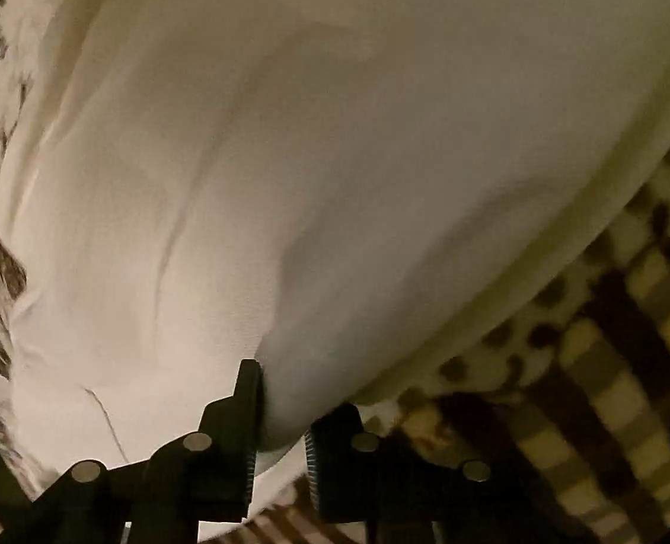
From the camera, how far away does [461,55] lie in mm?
96

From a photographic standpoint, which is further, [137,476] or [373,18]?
[373,18]

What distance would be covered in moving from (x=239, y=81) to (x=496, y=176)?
0.097m

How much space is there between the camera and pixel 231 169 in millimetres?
132

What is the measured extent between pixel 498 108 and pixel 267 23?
8.8cm

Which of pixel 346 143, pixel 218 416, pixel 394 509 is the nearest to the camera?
pixel 394 509

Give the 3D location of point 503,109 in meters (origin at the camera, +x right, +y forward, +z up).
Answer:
(0.052, 0.094, 0.048)

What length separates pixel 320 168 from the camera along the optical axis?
0.120 metres

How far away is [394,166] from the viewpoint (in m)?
0.111

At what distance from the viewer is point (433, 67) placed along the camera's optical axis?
0.101 m

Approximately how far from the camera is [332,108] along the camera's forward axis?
0.378 ft

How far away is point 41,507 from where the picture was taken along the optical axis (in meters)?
0.045

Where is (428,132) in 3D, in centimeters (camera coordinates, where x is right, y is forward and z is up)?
(3.0, 10.5, 4.2)

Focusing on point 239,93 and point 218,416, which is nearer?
point 218,416

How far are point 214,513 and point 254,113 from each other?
0.416 ft

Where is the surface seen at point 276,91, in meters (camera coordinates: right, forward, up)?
(-0.019, 0.120, 0.065)

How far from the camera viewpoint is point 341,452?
0.250 feet

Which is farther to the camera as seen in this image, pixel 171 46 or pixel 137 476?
pixel 171 46

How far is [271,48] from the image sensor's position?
0.116 meters

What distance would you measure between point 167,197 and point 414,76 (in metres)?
0.111

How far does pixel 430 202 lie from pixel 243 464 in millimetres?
86

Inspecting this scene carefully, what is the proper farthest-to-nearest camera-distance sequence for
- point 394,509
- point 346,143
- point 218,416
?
point 346,143
point 218,416
point 394,509
